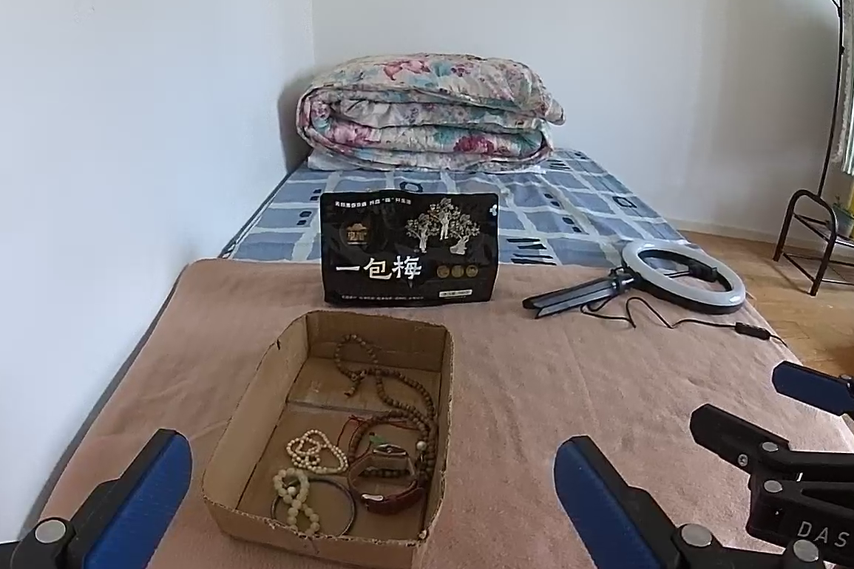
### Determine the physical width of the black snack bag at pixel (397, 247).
Just about 14.8 centimetres.

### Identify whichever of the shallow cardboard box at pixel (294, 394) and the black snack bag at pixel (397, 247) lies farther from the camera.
The black snack bag is farther.

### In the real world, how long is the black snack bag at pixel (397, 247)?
around 23.2 centimetres

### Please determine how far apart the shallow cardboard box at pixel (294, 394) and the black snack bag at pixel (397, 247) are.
Somewhere around 23.6 centimetres.

